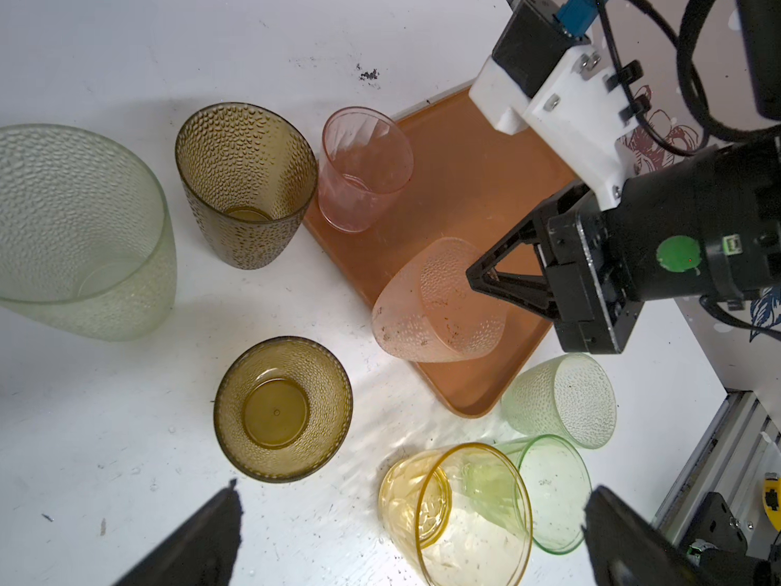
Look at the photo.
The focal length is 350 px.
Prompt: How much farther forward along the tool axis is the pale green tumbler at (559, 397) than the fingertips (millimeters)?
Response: Approximately 158 mm.

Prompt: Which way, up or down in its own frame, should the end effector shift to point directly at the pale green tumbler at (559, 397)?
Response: Down.

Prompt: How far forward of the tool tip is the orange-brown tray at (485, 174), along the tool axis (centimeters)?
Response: Approximately 38.8 cm.

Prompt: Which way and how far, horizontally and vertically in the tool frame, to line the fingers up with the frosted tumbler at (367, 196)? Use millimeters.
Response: 31 mm left / 34 mm up.

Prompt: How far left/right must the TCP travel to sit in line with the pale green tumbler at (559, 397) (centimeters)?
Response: 12.0 cm right.

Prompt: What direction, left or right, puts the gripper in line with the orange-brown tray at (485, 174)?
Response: Right.

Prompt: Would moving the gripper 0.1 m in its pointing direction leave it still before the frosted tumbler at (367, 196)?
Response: Yep.

